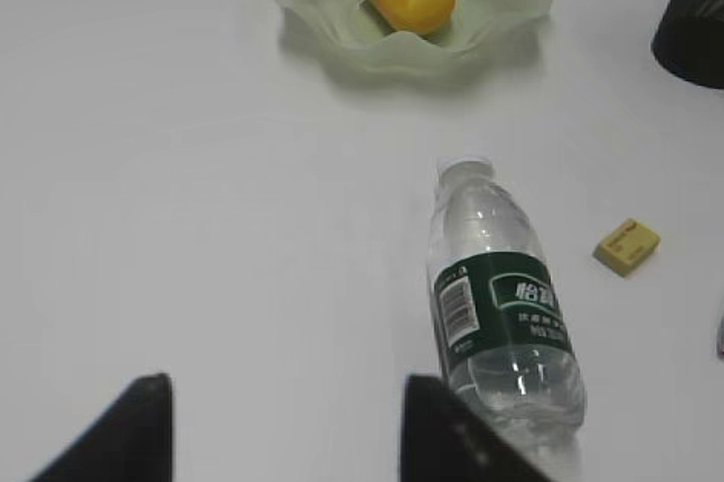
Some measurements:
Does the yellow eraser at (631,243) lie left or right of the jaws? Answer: right
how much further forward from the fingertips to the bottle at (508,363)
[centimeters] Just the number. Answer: 20.0
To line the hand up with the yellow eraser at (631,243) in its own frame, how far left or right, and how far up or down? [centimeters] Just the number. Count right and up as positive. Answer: 20.5, -9.0
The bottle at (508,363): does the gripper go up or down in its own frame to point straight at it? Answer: down
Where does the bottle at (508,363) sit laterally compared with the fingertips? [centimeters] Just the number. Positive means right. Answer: 10.5
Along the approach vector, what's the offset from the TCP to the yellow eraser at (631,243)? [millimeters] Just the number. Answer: 309
